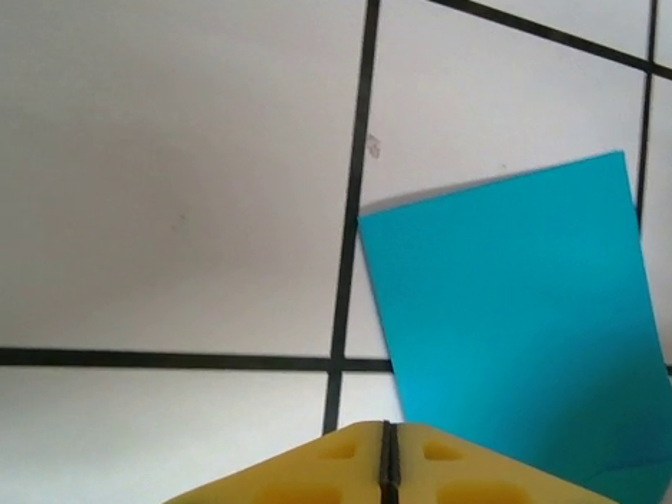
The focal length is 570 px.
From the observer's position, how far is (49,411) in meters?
0.122

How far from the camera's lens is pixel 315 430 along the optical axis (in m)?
0.141

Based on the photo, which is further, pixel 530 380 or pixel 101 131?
pixel 530 380

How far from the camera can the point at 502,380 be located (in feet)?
0.523

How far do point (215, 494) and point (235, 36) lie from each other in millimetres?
102

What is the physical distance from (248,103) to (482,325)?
86 millimetres

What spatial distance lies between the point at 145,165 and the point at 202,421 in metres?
0.059

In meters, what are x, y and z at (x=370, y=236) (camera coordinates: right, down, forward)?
(0.009, -0.004, 0.145)

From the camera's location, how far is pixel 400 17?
147 millimetres

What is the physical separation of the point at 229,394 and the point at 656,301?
140 mm

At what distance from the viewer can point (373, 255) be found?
0.476ft

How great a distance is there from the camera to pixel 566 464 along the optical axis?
16.8 cm

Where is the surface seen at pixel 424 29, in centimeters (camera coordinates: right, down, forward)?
(2.4, -6.0, 15.0)

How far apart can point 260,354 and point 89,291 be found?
4.0cm

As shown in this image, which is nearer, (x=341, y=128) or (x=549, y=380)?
(x=341, y=128)

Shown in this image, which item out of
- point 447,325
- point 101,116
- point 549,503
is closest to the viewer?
point 549,503

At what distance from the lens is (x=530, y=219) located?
0.162 metres

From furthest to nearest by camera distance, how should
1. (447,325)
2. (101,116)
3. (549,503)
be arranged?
(447,325)
(101,116)
(549,503)

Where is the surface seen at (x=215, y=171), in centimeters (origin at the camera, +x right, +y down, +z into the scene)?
(-2.7, -1.9, 13.2)

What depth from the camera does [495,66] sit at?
0.157m

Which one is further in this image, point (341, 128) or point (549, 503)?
point (341, 128)

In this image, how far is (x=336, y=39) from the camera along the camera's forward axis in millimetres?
141
